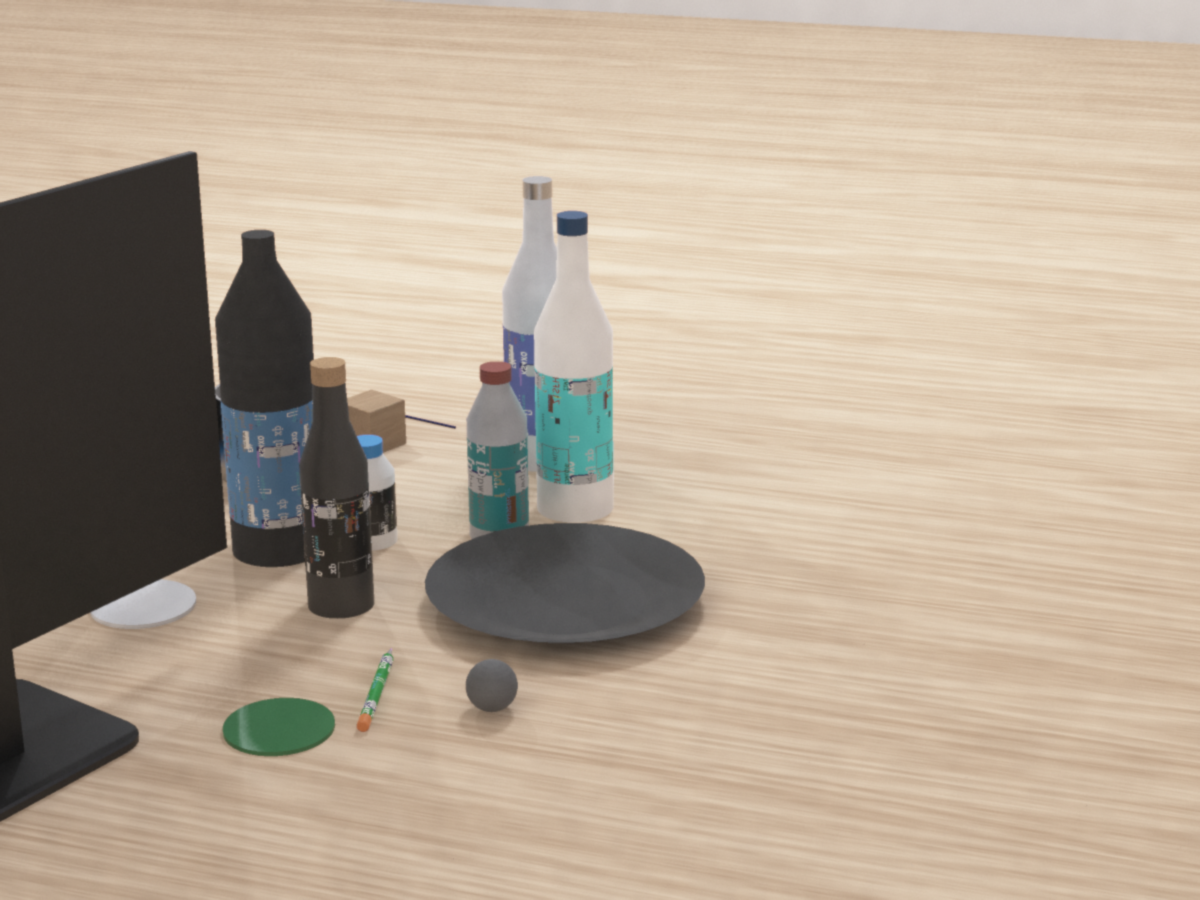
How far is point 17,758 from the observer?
165.8 centimetres

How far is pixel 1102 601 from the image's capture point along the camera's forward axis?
1928 mm

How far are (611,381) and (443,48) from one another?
238.4 centimetres

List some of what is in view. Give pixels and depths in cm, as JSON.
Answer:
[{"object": "bottle", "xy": [335, 502], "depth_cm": 186.3}]

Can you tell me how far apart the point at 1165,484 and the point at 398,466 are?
78.9 cm

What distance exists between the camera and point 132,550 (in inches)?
69.01

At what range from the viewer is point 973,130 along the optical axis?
362.8 cm

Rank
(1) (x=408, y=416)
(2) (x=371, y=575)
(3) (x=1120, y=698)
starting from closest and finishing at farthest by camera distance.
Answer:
(3) (x=1120, y=698) → (2) (x=371, y=575) → (1) (x=408, y=416)

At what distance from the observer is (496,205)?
319.7 centimetres

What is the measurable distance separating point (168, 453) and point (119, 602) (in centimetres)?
22.7

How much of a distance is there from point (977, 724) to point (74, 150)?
7.458 feet

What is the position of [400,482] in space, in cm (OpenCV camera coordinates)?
(-20.5, 3.3, 219.7)

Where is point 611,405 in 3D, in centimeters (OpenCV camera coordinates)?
(1.1, -4.3, 208.3)

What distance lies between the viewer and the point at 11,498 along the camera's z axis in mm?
1636

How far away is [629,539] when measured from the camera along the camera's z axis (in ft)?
6.610

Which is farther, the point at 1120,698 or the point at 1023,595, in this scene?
the point at 1023,595

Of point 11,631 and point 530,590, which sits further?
point 530,590

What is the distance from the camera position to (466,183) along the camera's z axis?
3.319 metres
